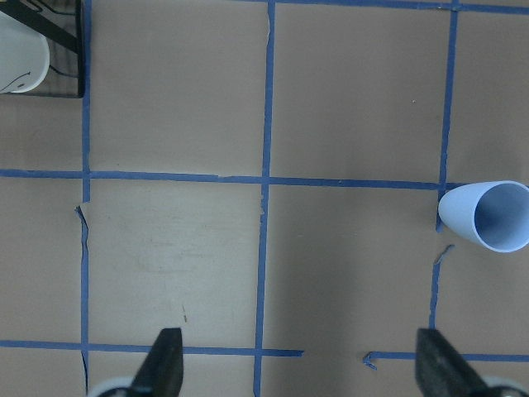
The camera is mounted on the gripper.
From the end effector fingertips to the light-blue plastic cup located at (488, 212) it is 44.4 cm.
